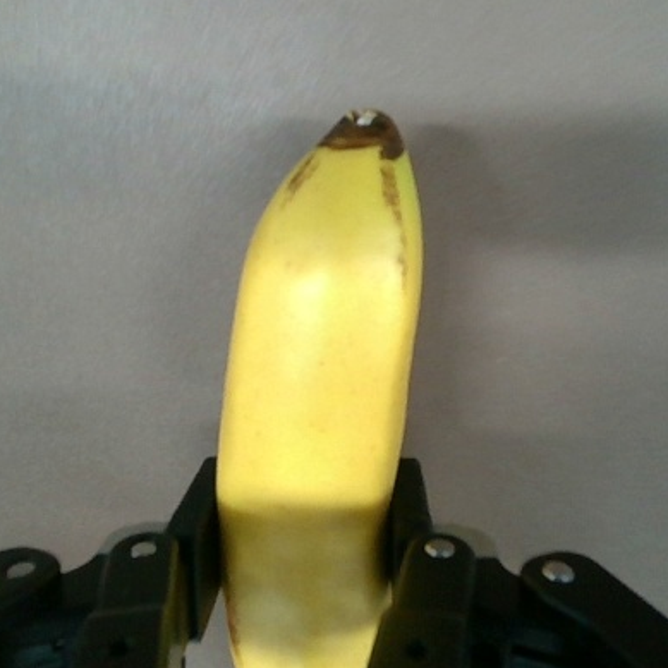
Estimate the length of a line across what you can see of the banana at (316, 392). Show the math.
Physical span ≈ 3.6 cm
Edges: (224, 383), (405, 402)
Apparent span = √((405 − 224)² + (402 − 383)²) = 182 px
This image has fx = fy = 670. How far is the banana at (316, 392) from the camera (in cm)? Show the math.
Depth = focal length × physical span / apparent span = 670 × 3.6 / 182 = 13.3 cm
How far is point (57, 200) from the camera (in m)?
0.168
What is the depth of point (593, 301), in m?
0.158
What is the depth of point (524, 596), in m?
0.111
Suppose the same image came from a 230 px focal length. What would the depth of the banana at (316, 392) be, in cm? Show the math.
Depth = focal length × physical span / apparent span = 230 × 3.6 / 182 = 4.5 cm
